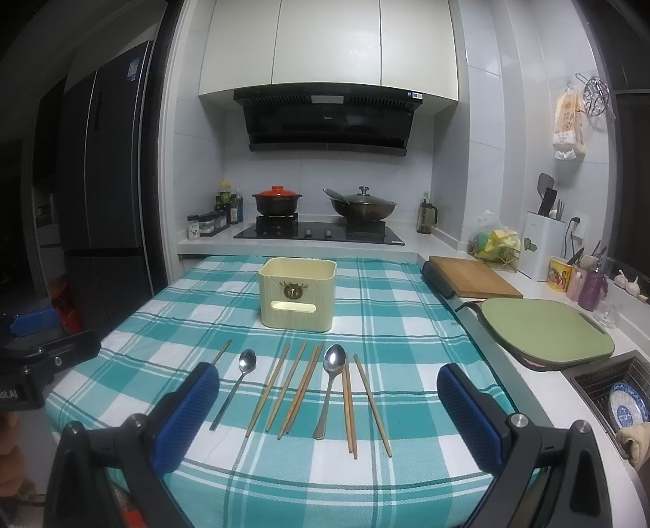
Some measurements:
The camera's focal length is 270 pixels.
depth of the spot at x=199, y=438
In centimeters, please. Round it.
27 cm

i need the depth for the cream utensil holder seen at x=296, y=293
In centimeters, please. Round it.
53 cm

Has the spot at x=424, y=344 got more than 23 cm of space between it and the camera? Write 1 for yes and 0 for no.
1

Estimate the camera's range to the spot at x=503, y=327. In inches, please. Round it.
17 in

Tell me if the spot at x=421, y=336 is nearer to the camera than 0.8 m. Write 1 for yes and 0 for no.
1

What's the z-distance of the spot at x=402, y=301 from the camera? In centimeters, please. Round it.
71 cm

